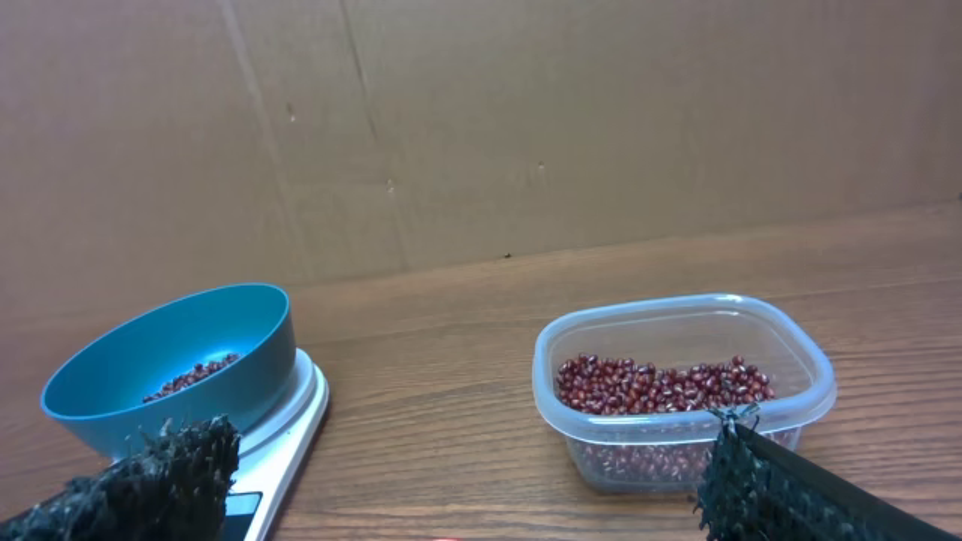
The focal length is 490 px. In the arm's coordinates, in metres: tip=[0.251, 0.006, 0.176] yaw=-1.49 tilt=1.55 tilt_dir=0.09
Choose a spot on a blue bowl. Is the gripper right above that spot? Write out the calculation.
Blue bowl: pixel (229, 320)
Going straight down, the gripper lands: below the picture
Offset right in the picture ≈ -0.251 m
Offset up in the picture ≈ 0.303 m
Picture right, in the arm's axes = (cos(yaw), sin(yaw)) = (cos(-1.49), sin(-1.49)) = (0.081, -0.997)
Picture up, in the arm's axes = (-sin(yaw), cos(yaw)) = (0.997, 0.081)
Move = offset right × picture right + offset up × picture up = -0.251 × (0.081, -0.997) + 0.303 × (0.997, 0.081) = (0.282, 0.275) m
Goal = tip + move = (0.251, 0.006) + (0.282, 0.275) = (0.533, 0.281) m
Length of the move = √(0.282² + 0.275²) = 0.394 m
Lined up (within 0.02 m)? 0.394 ≥ 0.02, so no
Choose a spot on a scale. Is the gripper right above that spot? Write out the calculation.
Scale: pixel (275, 441)
Going straight down, the gripper lands: below the picture
Offset right in the picture ≈ -0.182 m
Offset up in the picture ≈ 0.197 m
Picture right, in the arm's axes = (cos(yaw), sin(yaw)) = (cos(-1.49), sin(-1.49)) = (0.081, -0.997)
Picture up, in the arm's axes = (-sin(yaw), cos(yaw)) = (0.997, 0.081)
Move = offset right × picture right + offset up × picture up = -0.182 × (0.081, -0.997) + 0.197 × (0.997, 0.081) = (0.182, 0.197) m
Goal = tip + move = (0.251, 0.006) + (0.182, 0.197) = (0.433, 0.203) m
Length of the move = √(0.182² + 0.197²) = 0.268 m
Lined up (within 0.02 m)? 0.268 ≥ 0.02, so no
